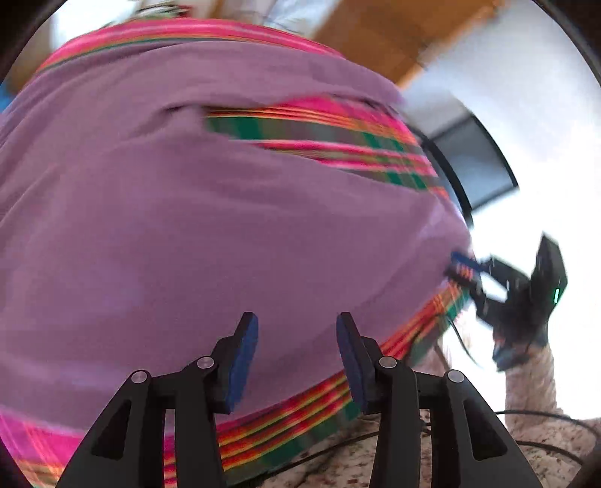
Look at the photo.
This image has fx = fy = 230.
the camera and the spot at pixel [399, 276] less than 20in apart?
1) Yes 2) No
1
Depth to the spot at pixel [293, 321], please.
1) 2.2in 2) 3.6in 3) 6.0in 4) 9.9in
3
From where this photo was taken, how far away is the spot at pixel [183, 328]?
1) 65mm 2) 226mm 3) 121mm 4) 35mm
3
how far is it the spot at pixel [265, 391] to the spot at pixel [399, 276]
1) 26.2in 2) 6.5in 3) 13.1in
2
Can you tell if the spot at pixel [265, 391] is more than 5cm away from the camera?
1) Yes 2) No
1
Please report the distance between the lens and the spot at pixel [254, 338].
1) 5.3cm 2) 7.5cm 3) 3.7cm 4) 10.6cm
4
